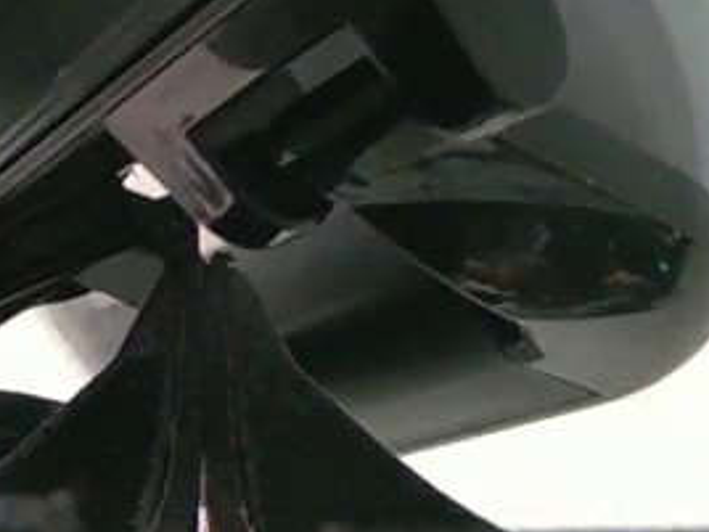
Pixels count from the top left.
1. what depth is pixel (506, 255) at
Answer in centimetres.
~10.5 cm.
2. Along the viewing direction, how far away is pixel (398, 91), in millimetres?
~82 mm.
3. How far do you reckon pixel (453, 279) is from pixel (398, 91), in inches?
~1.1 in.
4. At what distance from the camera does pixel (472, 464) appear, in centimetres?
~16.9 cm.
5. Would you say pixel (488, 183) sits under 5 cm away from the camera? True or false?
False.
